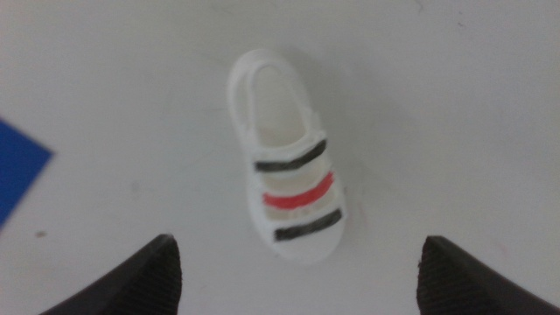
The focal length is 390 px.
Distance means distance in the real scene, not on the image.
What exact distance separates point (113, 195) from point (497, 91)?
0.836 feet

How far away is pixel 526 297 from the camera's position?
0.083m

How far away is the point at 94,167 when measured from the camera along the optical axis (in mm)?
236

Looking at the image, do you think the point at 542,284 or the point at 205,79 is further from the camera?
the point at 542,284

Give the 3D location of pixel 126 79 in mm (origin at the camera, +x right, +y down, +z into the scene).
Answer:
(-88, -48, 237)

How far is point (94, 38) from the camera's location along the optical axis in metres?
0.235

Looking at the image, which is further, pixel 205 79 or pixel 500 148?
pixel 500 148

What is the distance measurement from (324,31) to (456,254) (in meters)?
0.181

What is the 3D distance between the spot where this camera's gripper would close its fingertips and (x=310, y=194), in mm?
92

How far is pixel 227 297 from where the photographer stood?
0.246 meters

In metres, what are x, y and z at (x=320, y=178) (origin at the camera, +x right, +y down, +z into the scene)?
(0.025, 0.010, 0.211)

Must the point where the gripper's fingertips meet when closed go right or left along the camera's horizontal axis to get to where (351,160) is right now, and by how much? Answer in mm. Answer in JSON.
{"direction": "right", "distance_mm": 42}

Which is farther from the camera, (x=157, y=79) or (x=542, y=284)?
(x=542, y=284)

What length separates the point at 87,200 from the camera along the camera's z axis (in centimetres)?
23.6

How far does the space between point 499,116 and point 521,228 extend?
77mm

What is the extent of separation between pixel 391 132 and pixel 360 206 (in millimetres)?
52

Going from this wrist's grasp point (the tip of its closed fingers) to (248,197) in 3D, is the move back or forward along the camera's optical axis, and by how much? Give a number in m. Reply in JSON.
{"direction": "forward", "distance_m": 0.127}

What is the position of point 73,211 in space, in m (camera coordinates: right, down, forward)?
(-0.119, 0.031, 0.235)

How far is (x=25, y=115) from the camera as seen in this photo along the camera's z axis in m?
0.231

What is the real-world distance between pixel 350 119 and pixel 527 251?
0.152 m

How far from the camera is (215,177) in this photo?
0.799ft

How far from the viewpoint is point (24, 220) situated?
0.233 metres

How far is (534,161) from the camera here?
10.55 inches

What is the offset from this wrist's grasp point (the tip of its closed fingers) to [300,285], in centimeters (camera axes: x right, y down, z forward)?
(0.9, 4.8, 13.3)

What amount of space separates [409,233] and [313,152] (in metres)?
0.102
